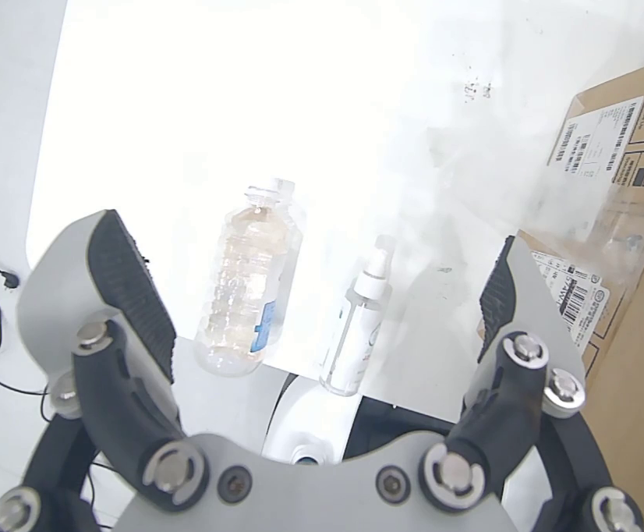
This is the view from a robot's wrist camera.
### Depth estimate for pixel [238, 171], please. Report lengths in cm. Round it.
35

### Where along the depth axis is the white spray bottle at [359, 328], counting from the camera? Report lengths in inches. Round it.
13

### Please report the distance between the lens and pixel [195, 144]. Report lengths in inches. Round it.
14

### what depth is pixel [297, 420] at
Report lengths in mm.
734

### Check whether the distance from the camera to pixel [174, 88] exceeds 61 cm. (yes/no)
no

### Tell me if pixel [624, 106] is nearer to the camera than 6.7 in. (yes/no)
no

